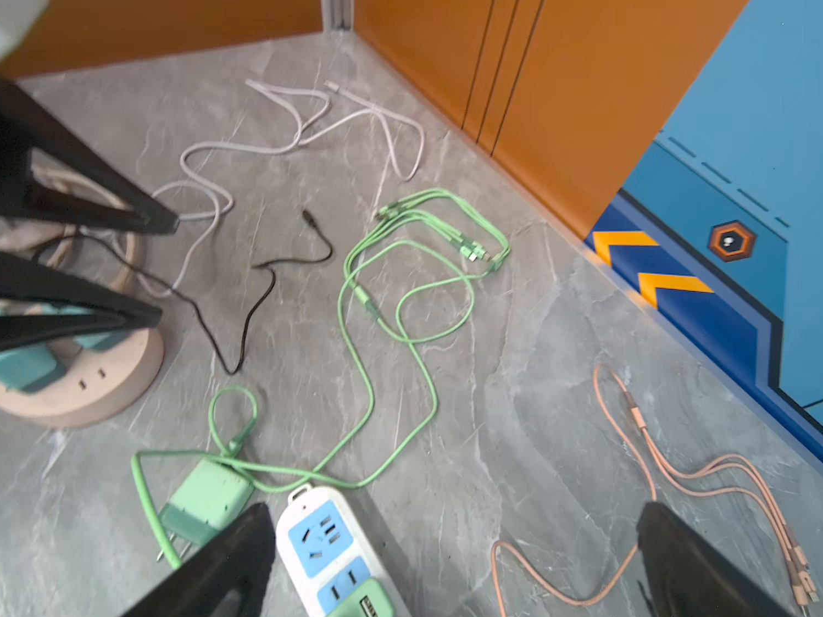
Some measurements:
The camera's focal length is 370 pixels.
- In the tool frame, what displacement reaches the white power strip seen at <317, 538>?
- It's 10.0 centimetres left, 16.2 centimetres down and 10.4 centimetres forward in the gripper's frame.
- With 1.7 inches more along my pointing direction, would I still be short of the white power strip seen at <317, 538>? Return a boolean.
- True
